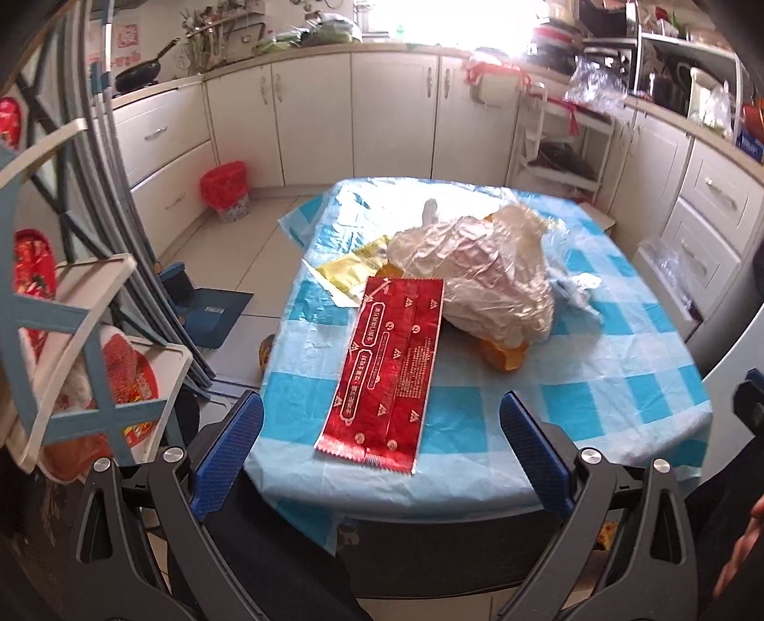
the long red wrapper at (x=387, y=368) physical width ... 0.065 m
closer one (the blue-checked cover, the red-lined bin) ... The blue-checked cover
the yellow wrapper at (x=353, y=265) distance from viewpoint ... 0.321 m
